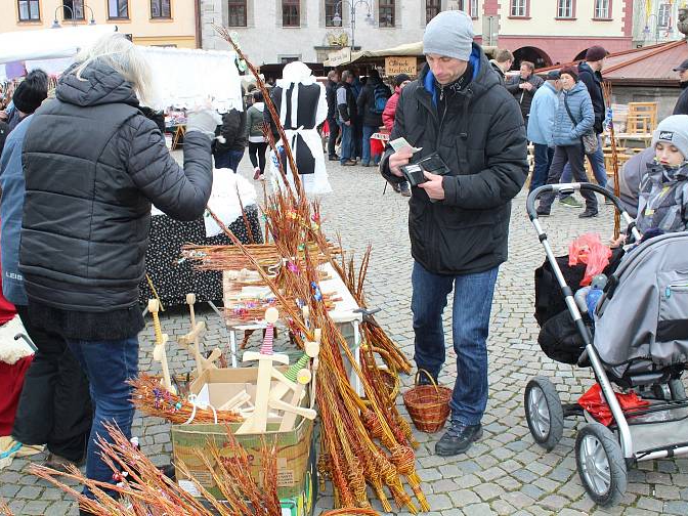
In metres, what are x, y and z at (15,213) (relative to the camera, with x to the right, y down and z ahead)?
(-1.37, -0.19, 3.17)

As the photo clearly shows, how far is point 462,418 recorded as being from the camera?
364 cm

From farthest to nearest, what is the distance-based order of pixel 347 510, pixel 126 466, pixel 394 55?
pixel 394 55 → pixel 347 510 → pixel 126 466

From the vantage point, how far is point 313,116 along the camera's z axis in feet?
30.9

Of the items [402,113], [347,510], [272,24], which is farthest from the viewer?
[272,24]

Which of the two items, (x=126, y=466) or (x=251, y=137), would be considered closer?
(x=126, y=466)

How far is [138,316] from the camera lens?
2928 millimetres

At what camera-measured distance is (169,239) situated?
554 centimetres

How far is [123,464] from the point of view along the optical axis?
1.97 metres

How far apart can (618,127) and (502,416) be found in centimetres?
838

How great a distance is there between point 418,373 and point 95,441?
1793mm

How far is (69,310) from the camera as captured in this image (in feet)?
9.06

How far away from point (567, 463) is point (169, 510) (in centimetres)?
218

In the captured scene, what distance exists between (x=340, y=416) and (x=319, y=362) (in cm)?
24

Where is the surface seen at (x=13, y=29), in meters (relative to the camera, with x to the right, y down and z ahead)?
(-15.52, -10.76, 35.74)

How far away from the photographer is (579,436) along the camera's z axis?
3.23 meters

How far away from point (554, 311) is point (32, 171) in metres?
2.45

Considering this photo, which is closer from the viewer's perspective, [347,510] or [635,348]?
[347,510]

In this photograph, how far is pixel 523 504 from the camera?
3.20 meters

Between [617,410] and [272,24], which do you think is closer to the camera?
[617,410]

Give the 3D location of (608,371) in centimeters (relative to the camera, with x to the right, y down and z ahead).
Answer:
(113, 48, 319)

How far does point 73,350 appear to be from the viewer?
291 cm

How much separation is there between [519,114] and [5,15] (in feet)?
123
